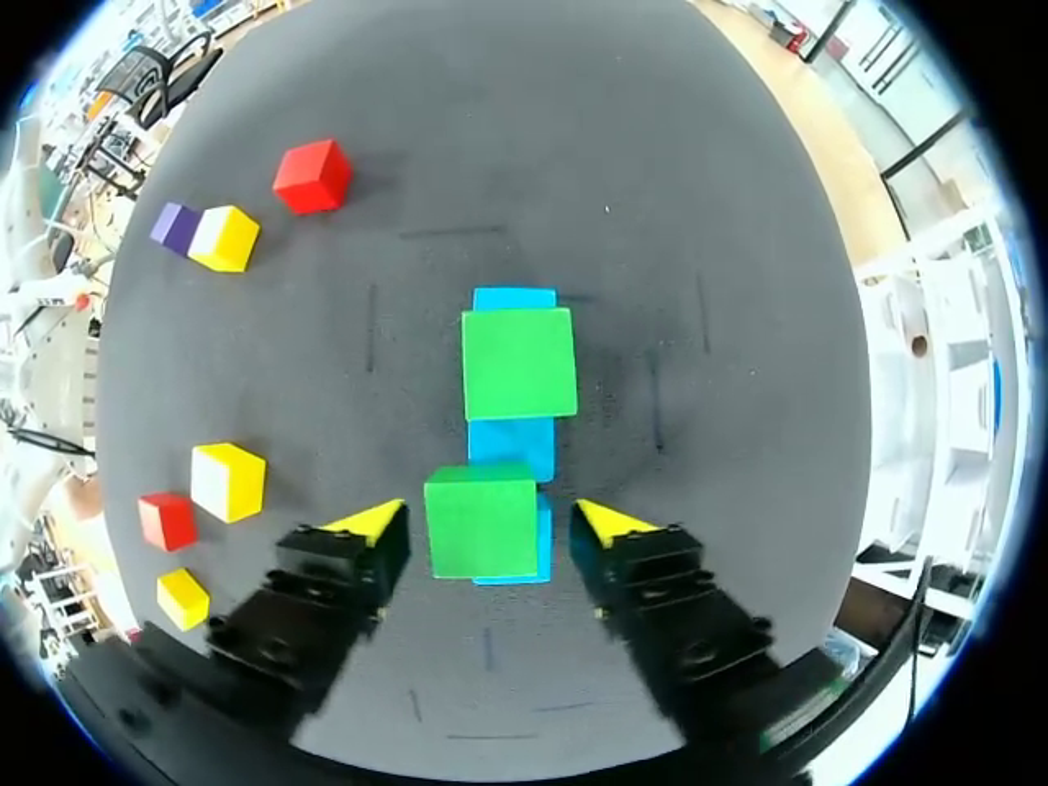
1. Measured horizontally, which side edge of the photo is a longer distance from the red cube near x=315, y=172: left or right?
right
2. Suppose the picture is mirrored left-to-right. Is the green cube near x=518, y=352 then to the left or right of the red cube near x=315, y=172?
left
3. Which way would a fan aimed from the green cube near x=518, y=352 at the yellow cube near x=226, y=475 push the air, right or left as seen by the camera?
left
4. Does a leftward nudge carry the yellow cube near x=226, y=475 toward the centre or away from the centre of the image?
away from the centre
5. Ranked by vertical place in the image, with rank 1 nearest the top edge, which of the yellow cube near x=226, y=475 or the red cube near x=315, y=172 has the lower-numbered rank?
the red cube
